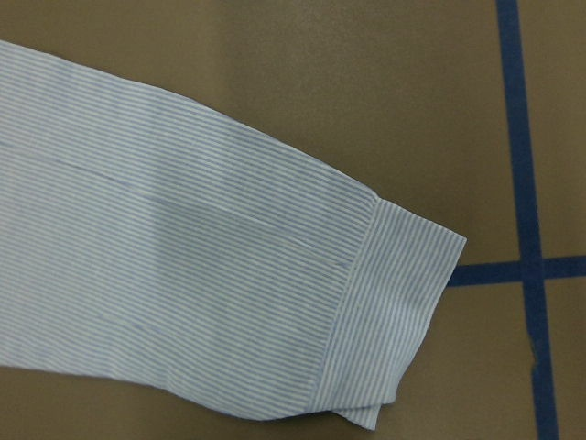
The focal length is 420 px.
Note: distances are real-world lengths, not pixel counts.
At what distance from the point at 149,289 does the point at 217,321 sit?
3.9 cm

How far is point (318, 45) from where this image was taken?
21.2 cm

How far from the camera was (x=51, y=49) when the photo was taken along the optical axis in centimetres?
22.4

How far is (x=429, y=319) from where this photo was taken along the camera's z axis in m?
0.20

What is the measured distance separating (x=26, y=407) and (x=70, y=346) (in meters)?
0.04

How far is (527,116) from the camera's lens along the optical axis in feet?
0.67

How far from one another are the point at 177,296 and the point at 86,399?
7.4cm

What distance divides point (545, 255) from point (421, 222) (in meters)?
0.06

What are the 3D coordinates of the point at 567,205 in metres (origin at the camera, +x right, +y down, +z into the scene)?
(0.130, -0.006, 0.202)

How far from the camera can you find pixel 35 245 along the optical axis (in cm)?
22.1

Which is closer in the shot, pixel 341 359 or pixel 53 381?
pixel 341 359

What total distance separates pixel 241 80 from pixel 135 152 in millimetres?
66

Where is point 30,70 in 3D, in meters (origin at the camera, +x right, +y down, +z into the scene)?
(-0.140, -0.079, 0.223)

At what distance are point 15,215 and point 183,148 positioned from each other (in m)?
0.10

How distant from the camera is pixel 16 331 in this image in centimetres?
22.2

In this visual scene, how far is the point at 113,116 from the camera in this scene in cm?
22.0

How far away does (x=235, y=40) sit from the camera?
0.21 m

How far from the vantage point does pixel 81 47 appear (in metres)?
0.22

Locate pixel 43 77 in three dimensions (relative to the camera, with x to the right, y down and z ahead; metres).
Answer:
(-0.132, -0.074, 0.223)
